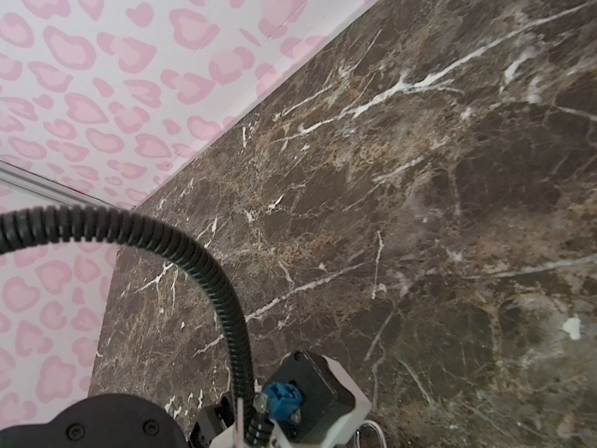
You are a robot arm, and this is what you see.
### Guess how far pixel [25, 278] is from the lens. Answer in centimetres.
Approximately 76.8 cm.

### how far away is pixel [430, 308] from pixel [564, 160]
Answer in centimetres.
Straight line: 11.7 cm.

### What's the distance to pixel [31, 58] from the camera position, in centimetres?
Roughly 55.7 cm from the viewpoint.

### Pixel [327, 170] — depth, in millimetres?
About 422 mm.

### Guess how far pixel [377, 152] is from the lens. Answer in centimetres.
Maybe 38.0 cm.

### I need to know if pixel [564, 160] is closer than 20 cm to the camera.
no

